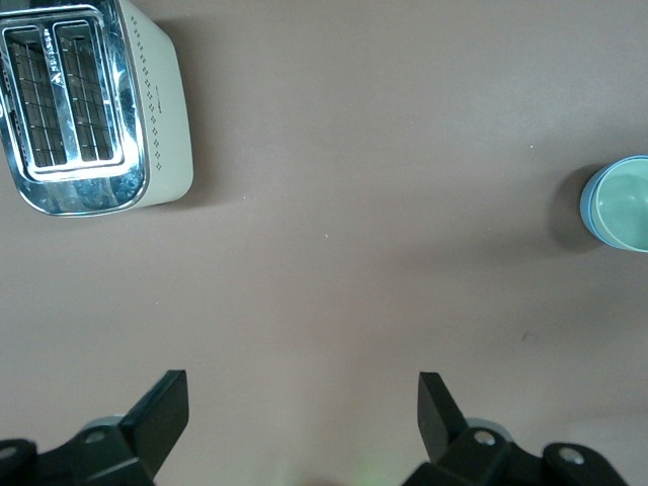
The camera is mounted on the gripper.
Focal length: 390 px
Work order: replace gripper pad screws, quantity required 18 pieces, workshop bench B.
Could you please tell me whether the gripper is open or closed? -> The gripper is open, with its two fingers spread well apart.
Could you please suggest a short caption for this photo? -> Robot gripper above a toaster and cup
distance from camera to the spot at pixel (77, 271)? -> Approx. 62.7 cm
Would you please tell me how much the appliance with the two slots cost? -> I'm afraid the photo can't show what it cost, so I can't tell.
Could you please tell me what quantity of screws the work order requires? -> 18 pieces
